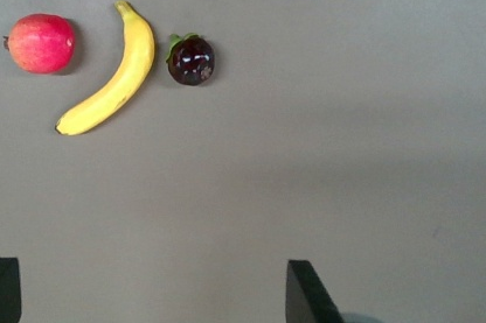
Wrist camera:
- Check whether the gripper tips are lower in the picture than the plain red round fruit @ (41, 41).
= Yes
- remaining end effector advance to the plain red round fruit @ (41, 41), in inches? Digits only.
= 15.0
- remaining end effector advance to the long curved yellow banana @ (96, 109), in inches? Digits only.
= 16.4
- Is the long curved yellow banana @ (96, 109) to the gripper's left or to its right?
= left
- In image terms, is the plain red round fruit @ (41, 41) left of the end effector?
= Yes
